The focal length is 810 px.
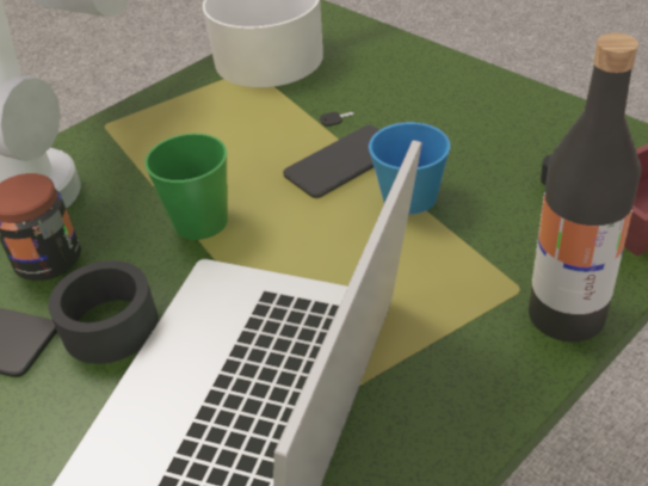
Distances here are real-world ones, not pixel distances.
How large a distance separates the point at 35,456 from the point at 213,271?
25.9cm

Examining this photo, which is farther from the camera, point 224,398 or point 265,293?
point 265,293

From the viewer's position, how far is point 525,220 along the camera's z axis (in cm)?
92.1

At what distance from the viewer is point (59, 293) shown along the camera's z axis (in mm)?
821

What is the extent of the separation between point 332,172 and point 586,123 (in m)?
0.40

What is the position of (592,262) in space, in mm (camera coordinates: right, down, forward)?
(237, 17, 712)

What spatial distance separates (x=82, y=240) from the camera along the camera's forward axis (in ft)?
3.13

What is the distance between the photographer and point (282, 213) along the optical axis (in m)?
0.96

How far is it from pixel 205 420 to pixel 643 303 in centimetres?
44.9

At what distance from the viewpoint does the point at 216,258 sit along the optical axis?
91.2 cm

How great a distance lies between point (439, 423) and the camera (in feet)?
2.38

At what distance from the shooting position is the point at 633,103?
8.909 ft

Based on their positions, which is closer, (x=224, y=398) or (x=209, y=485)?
(x=209, y=485)

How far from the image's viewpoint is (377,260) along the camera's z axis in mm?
629

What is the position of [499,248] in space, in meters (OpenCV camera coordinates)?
(0.193, 0.007, 0.889)

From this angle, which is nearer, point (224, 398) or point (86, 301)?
point (224, 398)

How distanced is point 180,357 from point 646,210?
541 millimetres
